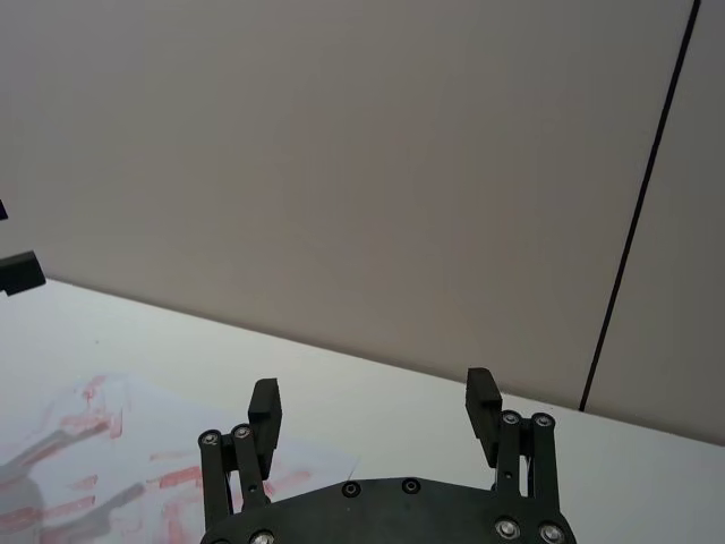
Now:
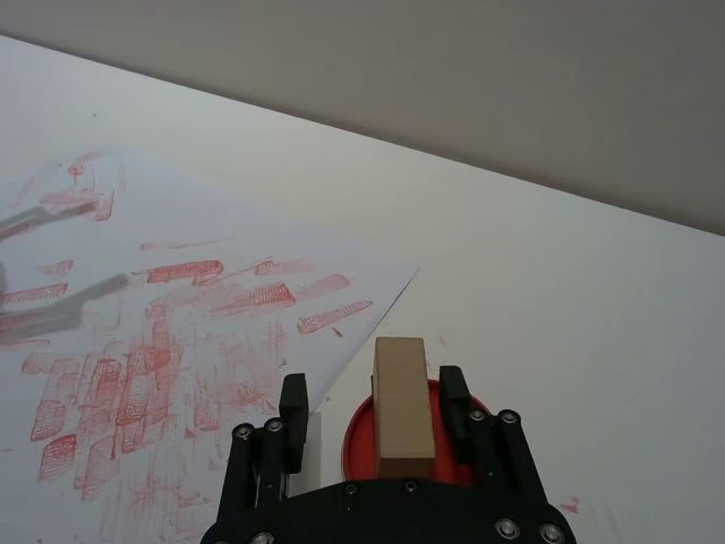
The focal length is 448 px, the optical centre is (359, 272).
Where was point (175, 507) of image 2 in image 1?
out of view
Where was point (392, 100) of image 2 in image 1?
[332, 323]
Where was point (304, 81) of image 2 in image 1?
[266, 309]
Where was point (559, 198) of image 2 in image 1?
[455, 389]
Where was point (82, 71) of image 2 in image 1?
[81, 301]
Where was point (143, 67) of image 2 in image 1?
[132, 295]
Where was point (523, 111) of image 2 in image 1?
[422, 332]
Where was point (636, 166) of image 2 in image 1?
[499, 364]
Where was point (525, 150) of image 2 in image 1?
[428, 355]
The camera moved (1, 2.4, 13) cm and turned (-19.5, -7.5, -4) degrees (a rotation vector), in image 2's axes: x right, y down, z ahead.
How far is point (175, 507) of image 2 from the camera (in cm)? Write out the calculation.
In image 1: out of view, so can't triangulate
Depth by eye ~ 16.9 cm
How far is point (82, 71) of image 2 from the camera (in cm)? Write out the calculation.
In image 1: (81, 301)
Lens distortion: small
With the camera's turn undone = (81, 301) rotated by (19.5, 7.5, 4) degrees = (151, 131)
Shift in x = 151 - 82 = 69 px
Pixels from centre = 151 - 359 = -208 px
Depth = (focal length * move right - pixels from centre * move ahead) / shift = (448 * 1 - (-208) * 13) / 69 = (448 - (-2704)) / 69 = 3152 / 69 = 45.7 cm
